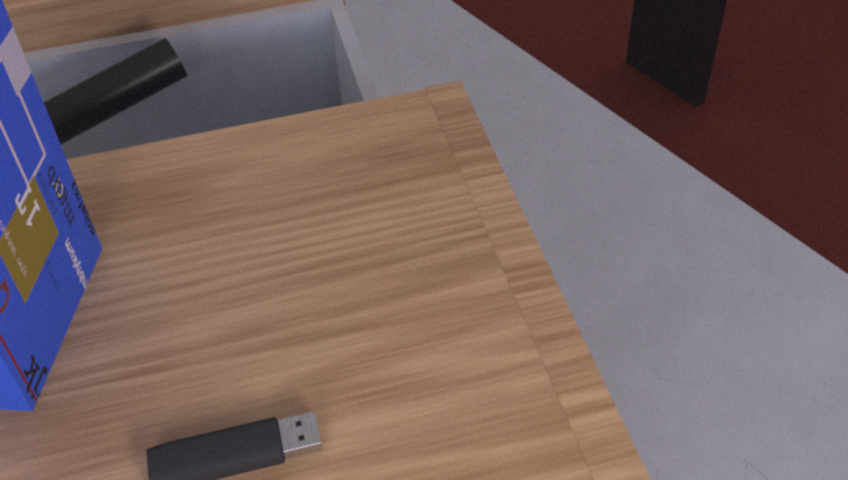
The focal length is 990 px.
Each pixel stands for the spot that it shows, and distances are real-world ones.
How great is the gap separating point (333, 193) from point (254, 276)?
5.0 centimetres

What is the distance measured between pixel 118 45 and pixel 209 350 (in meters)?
0.267

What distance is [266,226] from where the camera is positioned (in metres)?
0.377

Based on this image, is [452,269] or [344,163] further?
[344,163]

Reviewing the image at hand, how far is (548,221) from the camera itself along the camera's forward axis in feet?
2.841

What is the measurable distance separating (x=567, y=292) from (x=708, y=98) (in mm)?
1703

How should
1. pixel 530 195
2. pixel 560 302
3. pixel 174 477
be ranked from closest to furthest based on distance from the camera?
pixel 174 477 → pixel 560 302 → pixel 530 195

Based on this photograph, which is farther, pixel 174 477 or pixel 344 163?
pixel 344 163

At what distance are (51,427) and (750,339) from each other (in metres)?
0.587

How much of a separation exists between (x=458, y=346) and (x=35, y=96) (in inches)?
6.25

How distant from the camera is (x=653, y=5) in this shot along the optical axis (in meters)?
2.297

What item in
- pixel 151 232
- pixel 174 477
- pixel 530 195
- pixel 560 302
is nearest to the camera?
pixel 174 477

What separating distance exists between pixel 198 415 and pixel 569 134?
0.676 meters

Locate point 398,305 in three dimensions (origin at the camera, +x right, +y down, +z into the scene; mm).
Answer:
(-9, 23, 348)

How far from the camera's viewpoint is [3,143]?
29.6 cm

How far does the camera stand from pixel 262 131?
415mm

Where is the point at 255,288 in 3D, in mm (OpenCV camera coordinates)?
(-60, 17, 356)

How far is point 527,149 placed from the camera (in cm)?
93.1

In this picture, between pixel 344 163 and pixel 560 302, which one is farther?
pixel 344 163

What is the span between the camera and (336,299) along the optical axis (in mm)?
351

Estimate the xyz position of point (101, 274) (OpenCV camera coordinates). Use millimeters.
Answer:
(-118, 13, 363)

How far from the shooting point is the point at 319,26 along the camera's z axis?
0.567 metres

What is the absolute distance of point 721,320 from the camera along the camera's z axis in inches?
30.91
